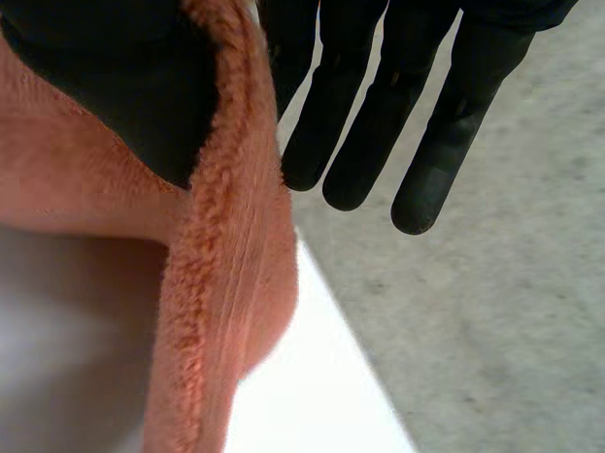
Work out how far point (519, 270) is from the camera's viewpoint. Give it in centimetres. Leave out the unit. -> 53.5
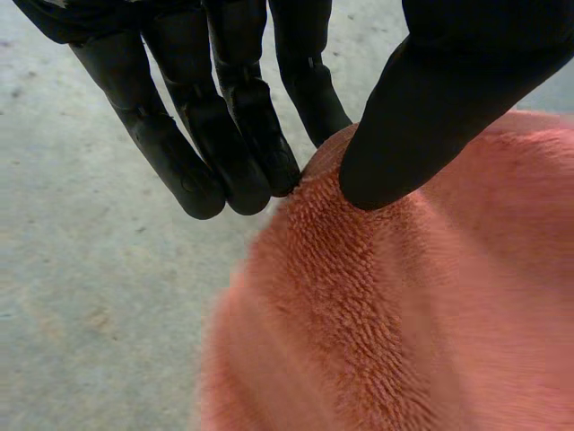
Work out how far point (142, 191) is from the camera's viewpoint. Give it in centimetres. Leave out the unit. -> 53.3
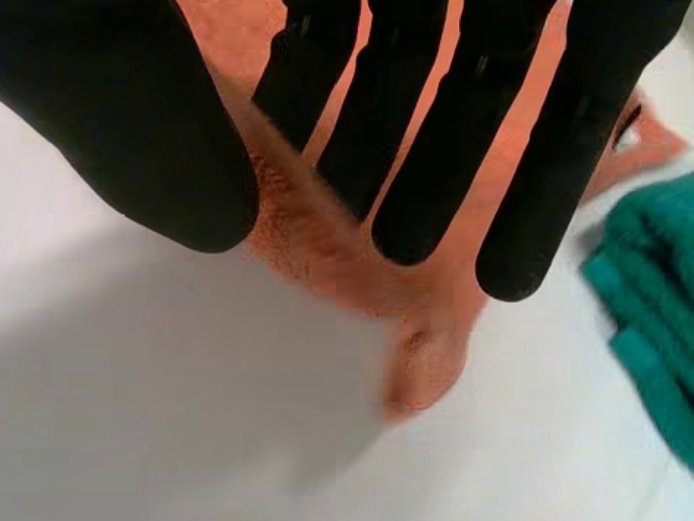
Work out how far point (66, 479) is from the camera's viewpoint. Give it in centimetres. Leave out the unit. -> 13.9
